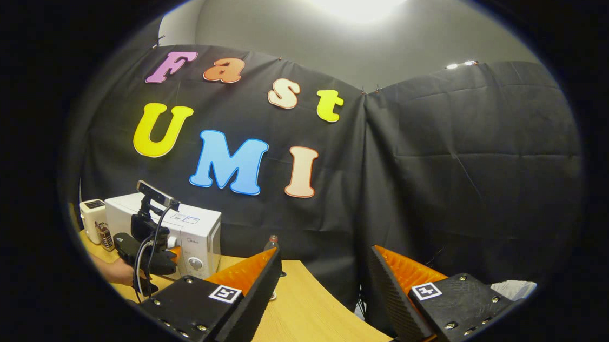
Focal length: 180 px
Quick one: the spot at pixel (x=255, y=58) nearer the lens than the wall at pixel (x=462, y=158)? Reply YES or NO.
NO
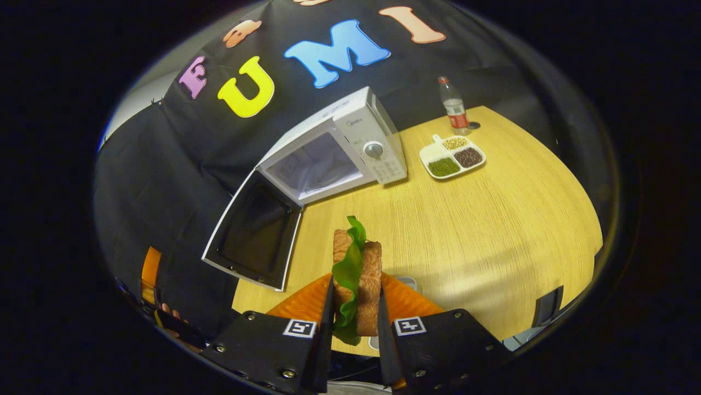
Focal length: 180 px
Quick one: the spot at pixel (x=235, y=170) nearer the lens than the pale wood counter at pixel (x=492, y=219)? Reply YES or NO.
NO
